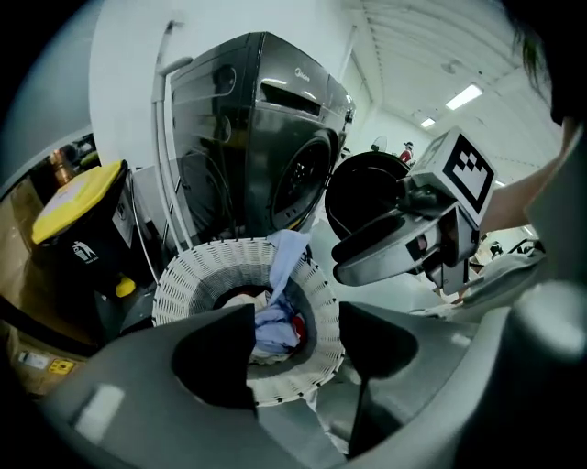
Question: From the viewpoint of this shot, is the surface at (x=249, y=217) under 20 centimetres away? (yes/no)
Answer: No

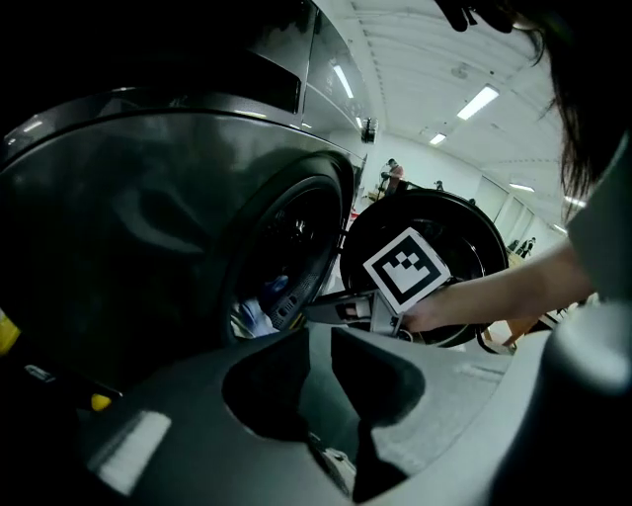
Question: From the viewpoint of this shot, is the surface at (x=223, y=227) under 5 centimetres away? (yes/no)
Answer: No

